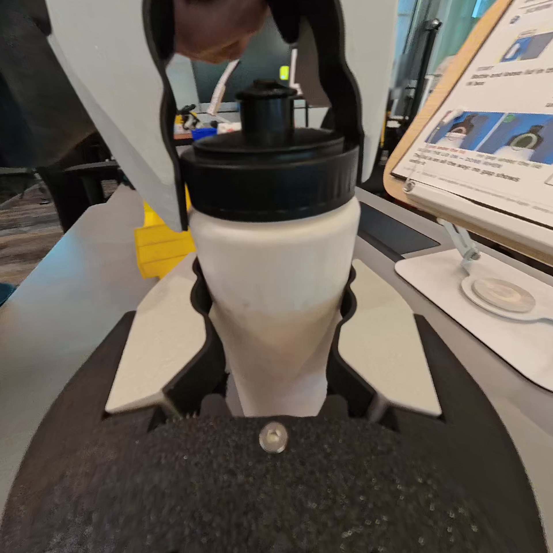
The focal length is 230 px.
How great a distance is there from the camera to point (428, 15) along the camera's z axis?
0.719 m

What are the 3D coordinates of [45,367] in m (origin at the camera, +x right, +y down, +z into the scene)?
(-0.244, 0.097, 0.245)

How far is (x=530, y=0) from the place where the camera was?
22.1 cm

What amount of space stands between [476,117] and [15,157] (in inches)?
15.76

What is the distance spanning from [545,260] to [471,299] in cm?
12.8

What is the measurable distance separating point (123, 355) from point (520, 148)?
1.058 feet

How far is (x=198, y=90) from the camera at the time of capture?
304.4 cm

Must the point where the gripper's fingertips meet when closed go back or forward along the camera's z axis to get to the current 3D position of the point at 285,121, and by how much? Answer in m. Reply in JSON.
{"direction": "back", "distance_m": 0.069}

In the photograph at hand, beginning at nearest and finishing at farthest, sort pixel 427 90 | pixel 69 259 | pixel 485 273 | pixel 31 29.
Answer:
1. pixel 31 29
2. pixel 485 273
3. pixel 69 259
4. pixel 427 90

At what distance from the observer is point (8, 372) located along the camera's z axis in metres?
0.243

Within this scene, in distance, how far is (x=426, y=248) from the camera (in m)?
0.411

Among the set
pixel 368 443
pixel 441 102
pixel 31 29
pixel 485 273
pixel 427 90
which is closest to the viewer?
pixel 368 443

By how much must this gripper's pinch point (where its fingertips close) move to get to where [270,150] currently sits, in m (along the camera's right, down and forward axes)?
(-0.001, -0.024, -0.080)

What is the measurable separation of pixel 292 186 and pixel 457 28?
7.256 meters

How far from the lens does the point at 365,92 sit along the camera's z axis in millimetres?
82

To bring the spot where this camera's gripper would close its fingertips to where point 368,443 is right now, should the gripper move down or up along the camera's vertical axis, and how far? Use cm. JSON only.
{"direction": "down", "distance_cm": 4.5}

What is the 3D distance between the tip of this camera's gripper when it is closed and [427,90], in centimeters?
266.2

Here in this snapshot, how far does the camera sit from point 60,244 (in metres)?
0.472

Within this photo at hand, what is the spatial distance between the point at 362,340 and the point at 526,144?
0.262 meters

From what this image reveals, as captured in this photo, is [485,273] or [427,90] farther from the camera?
[427,90]

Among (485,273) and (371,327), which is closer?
(371,327)

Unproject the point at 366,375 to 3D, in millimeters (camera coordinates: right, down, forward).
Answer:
(26, 28, 66)

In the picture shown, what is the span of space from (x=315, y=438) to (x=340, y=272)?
0.059 metres

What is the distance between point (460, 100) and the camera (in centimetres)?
25.6

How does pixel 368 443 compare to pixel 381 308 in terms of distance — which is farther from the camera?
pixel 381 308

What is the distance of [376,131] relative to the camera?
0.089m

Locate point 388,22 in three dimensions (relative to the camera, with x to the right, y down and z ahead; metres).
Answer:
(0.037, -0.084, 0.077)
